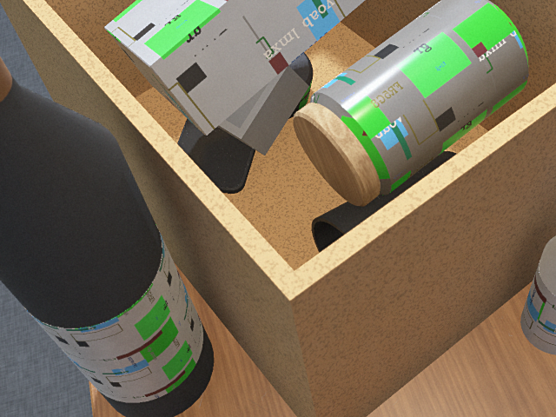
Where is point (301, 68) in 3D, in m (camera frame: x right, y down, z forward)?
(0.022, -0.129, 0.650)

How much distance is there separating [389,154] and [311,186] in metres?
0.173

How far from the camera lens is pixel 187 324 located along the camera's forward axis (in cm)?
46.3

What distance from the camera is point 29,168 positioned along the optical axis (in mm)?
310

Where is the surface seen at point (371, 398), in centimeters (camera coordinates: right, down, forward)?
(6.3, 12.8, 47.7)

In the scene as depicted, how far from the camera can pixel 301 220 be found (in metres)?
0.597

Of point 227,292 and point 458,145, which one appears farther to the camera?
point 458,145

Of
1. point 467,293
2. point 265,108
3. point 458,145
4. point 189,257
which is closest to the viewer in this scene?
point 467,293

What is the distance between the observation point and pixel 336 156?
45.6cm

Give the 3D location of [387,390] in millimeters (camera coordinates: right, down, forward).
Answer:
(75, 126, 488)

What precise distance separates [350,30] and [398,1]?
4.01 inches

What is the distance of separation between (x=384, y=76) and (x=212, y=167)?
0.734 ft

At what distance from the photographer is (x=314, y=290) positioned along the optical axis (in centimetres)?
31.8

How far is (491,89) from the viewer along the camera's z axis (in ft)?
1.535

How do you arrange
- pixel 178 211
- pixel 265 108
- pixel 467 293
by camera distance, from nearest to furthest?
1. pixel 178 211
2. pixel 467 293
3. pixel 265 108

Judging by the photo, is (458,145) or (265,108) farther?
(458,145)

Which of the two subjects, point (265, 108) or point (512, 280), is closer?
point (512, 280)

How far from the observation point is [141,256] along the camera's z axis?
380mm

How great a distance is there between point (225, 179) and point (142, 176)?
16.5 cm

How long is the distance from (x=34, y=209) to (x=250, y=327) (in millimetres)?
176

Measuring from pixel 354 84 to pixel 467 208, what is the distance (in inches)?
5.09

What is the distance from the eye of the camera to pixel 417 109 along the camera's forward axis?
0.450 m

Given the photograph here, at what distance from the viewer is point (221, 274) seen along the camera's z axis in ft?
1.390
